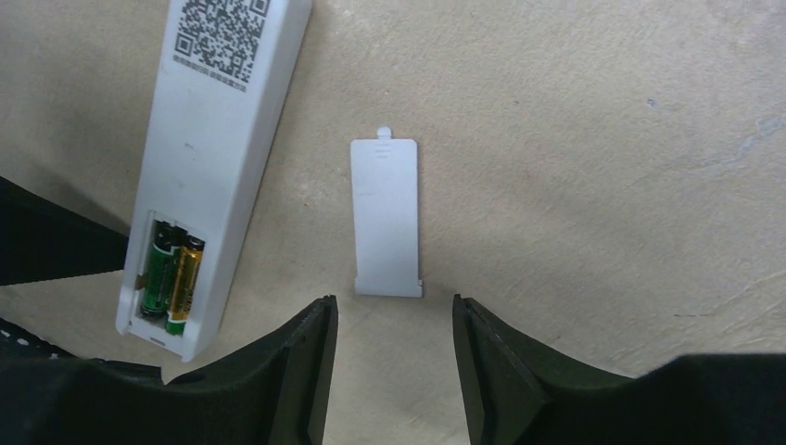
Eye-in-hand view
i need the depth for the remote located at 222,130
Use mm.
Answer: 128 mm.
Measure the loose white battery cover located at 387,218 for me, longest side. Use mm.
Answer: 65 mm.
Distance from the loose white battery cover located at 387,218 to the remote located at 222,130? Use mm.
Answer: 63 mm.
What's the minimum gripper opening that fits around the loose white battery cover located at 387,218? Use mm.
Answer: 25 mm.
